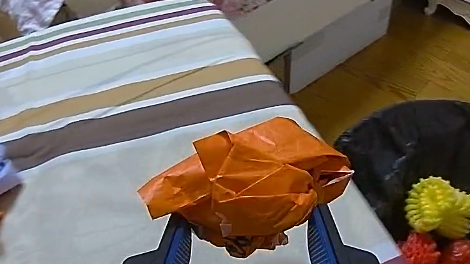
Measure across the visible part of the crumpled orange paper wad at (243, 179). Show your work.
Actual size ≈ 3.5 cm
Endpoints: (208, 135), (285, 233)
Apparent size = sqrt((285 - 208)^2 + (233 - 135)^2) = 125 px
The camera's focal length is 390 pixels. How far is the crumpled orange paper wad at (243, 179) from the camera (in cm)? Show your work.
Distance from the camera = focal length * actual size / apparent size = 390 * 3.5 / 125 = 10.9 cm
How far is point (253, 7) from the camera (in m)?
0.85
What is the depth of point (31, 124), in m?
0.24
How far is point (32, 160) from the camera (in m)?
0.21
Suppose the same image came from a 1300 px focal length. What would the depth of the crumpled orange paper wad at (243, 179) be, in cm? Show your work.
Distance from the camera = focal length * actual size / apparent size = 1300 * 3.5 / 125 = 36.4 cm
